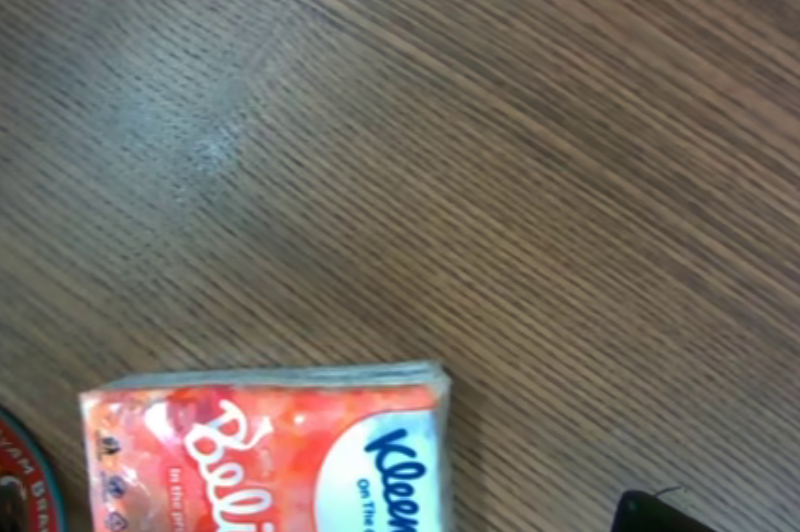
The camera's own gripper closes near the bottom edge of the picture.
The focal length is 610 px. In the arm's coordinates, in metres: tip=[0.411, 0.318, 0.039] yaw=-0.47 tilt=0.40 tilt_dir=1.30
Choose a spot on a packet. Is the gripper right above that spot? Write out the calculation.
Packet: at (270, 473)
Spot straight below the gripper: (325, 485)
Error right in the picture ≈ -0.011 m
Error up in the picture ≈ 0.001 m
Picture right, in the arm's axes = (cos(yaw), sin(yaw)) = (cos(-0.47), sin(-0.47)) = (0.892, -0.453)
Picture up, in the arm's axes = (-sin(yaw), cos(yaw)) = (0.453, 0.892)
Move = error right × picture right + error up × picture up = -0.011 × (0.892, -0.453) + 0.001 × (0.453, 0.892) = (-0.009, 0.006) m
Goal = tip + move = (0.411, 0.318) + (-0.009, 0.006) = (0.402, 0.324) m
Length of the move = √((-0.009)² + 0.006²) = 0.011 m
Lined up (within 0.02 m)? 0.011 < 0.02, so yes
